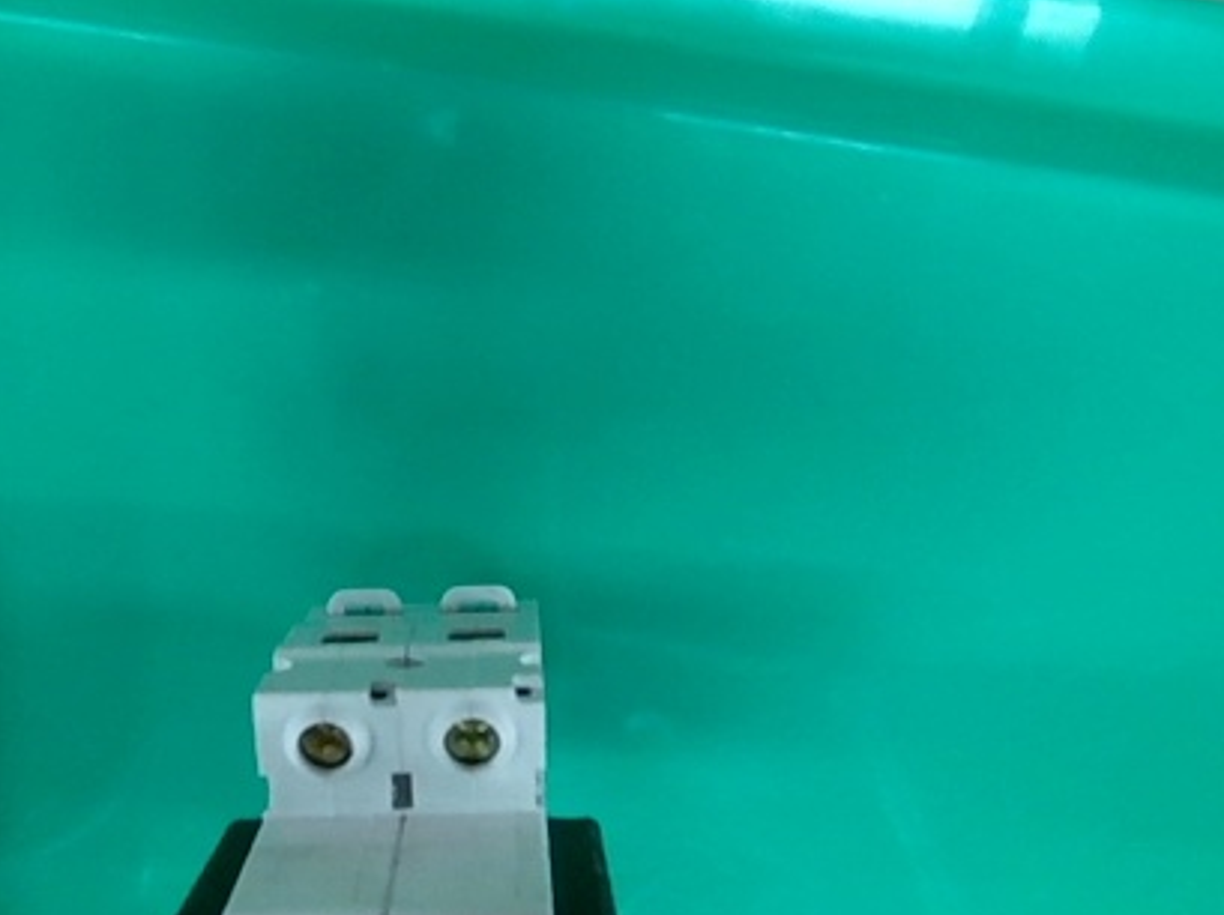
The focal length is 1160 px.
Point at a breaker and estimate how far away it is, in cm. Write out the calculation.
Location: (390, 910)
Edges: (237, 879), (549, 879)
Apparent size = 549 − 237 = 312 px
Physical size ≈ 3.6 cm
Depth = focal length × physical size ÷ apparent size = 1160 × 3.6 ÷ 312 = 13.4 cm
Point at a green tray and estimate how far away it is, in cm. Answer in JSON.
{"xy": [151, 246], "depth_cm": 18.8}
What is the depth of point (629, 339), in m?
0.187
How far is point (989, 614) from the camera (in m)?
0.199
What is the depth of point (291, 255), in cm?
18.7
